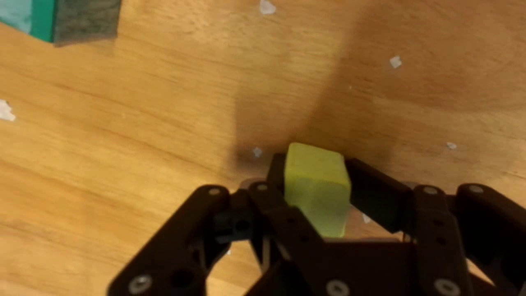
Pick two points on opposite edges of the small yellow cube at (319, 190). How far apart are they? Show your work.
Real size ≈ 3.0 cm
Edge pixels: (283, 183), (349, 197)
Apparent size = √((349 − 283)² + (197 − 183)²) = 67 px
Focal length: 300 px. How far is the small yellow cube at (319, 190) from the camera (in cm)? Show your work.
Depth = focal length × real size ÷ apparent size = 300 × 3.0 ÷ 67 = 13.4 cm
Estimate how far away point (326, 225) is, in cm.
13.7
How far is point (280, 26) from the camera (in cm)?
14.4
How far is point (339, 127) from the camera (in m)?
0.158
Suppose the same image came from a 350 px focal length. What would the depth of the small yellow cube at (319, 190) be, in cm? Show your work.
Depth = focal length × real size ÷ apparent size = 350 × 3.0 ÷ 67 = 15.7 cm
